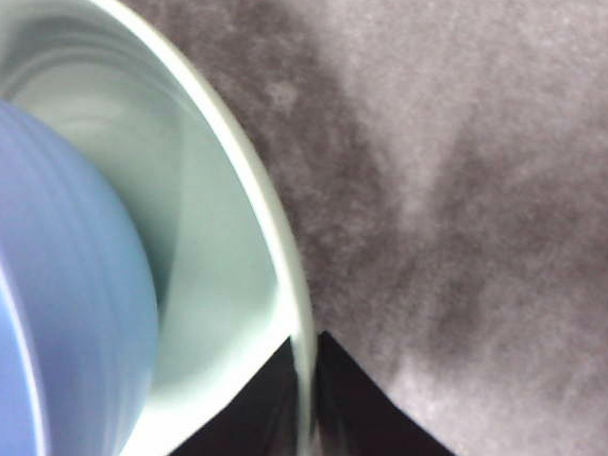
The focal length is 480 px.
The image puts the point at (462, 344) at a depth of 0.11 m.
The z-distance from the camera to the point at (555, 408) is 0.10 m.
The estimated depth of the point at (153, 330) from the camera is 0.13 m.
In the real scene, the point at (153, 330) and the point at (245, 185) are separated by 0.05 m, point to point.
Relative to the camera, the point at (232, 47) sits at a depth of 0.12 m.
